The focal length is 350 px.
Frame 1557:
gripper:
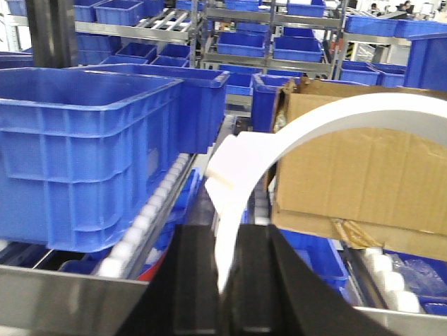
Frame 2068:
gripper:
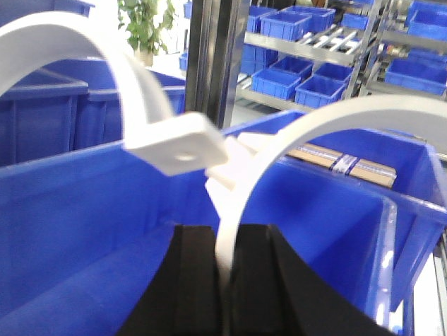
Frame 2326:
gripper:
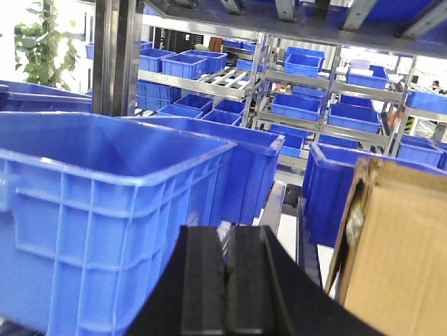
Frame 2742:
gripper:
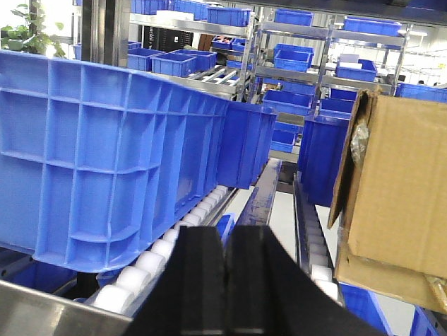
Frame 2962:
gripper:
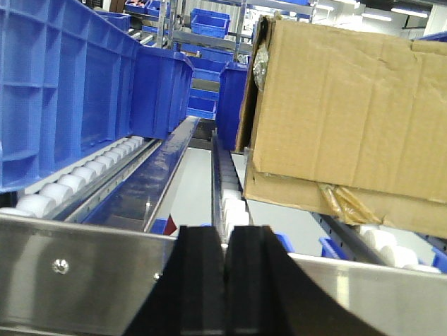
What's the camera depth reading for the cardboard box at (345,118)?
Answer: About 39.1 cm.
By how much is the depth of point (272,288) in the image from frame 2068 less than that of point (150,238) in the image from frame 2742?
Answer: 29.1 cm.
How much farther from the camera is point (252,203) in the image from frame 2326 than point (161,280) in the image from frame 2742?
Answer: 63.5 cm.
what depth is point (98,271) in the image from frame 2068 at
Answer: About 43.2 cm.
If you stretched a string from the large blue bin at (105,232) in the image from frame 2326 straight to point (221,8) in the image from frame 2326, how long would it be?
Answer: About 83.3 cm.
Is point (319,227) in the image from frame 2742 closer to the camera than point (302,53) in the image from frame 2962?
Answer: No.
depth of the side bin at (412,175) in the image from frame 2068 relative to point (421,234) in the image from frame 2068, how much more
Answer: About 35.6 cm.
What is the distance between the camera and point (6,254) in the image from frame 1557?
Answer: About 46.4 cm.
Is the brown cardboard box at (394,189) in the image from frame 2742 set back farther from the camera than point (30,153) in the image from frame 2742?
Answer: Yes.
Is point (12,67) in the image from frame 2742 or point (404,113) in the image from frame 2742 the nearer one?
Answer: Point (12,67) in the image from frame 2742.
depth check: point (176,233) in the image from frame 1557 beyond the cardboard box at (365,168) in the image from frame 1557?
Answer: No.
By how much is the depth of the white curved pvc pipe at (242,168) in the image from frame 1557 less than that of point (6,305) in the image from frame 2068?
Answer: 23.6 cm.
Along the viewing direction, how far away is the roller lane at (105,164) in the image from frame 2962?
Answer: About 50.1 cm.
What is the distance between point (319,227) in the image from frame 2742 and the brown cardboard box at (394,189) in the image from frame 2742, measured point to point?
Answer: About 23.7 cm.
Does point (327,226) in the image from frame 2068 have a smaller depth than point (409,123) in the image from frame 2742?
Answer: No.
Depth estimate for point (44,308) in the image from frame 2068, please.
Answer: About 37.2 cm.
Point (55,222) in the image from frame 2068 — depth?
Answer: About 36.3 cm.
